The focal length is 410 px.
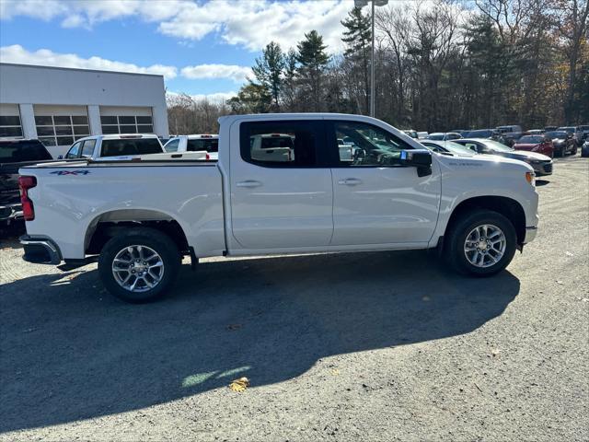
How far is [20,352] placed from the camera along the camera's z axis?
12.2ft

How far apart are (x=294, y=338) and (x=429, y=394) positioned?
51.5 inches

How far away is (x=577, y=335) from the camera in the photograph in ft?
12.2

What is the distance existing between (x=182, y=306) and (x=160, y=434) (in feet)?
7.00

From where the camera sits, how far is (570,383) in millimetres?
3021

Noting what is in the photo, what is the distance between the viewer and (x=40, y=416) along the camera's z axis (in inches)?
111

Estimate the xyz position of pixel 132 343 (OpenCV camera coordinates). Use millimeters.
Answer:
(-1491, 1134, 3822)

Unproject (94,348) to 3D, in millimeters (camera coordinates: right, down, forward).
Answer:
(-1815, 1156, 3756)

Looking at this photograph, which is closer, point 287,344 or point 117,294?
point 287,344

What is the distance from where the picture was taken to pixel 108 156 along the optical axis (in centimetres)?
1049

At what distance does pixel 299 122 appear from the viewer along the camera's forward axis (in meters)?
4.84

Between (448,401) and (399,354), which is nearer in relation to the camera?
(448,401)

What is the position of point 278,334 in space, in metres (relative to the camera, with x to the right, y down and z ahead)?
(-0.15, 1.07, 3.90)

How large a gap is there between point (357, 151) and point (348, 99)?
177 ft

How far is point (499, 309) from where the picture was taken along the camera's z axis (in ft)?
14.0

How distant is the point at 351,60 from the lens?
174ft

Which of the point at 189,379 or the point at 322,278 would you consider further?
the point at 322,278

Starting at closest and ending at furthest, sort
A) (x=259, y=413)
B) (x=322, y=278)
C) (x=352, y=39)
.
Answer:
(x=259, y=413) < (x=322, y=278) < (x=352, y=39)

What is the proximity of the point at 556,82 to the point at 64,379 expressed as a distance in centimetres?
6450

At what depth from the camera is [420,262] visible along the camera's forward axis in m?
5.93

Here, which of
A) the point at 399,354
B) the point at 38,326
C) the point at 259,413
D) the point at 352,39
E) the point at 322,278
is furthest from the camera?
the point at 352,39

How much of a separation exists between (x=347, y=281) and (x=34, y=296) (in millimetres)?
3881

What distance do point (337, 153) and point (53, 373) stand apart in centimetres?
348
